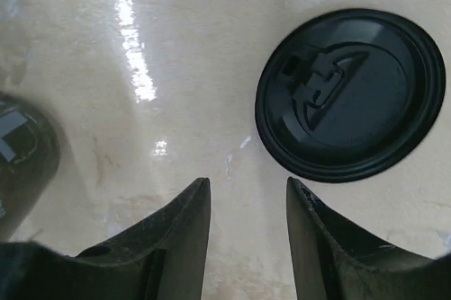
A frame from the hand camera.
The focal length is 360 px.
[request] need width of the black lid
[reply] Around 3.7 in across.
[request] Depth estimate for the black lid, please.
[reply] Somewhere near 7.1 in.
